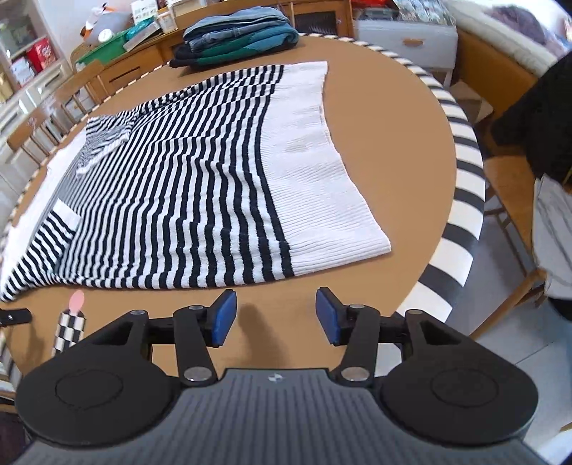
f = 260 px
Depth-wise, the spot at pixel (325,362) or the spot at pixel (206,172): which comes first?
spot at pixel (325,362)
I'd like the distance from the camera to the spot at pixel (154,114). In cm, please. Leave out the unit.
38.7
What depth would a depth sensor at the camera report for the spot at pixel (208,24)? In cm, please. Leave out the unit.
41.4
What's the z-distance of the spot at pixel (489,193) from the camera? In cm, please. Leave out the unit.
56.7
